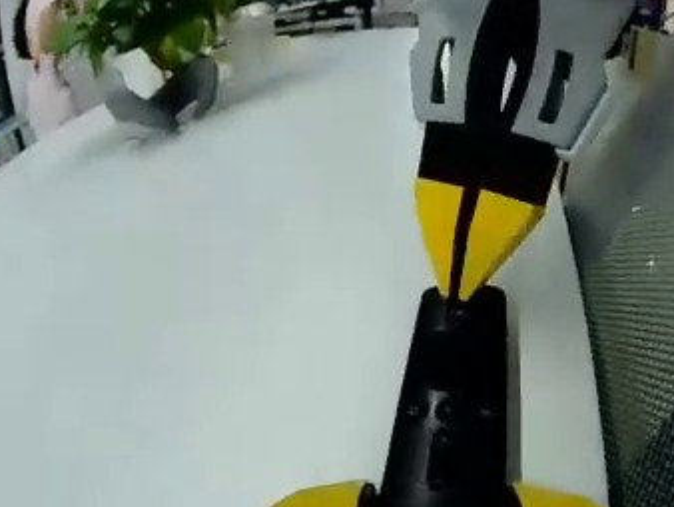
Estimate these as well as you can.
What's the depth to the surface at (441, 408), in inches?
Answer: Around 5.0 inches.
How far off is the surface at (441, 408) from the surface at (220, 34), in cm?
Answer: Around 61.2 centimeters.
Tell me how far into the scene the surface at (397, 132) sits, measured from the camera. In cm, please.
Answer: Around 39.3 centimeters.
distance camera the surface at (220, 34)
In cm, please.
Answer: Around 55.9 centimeters.
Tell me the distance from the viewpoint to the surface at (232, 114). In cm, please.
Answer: Around 55.0 centimeters.
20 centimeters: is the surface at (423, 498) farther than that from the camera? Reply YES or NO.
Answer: NO.
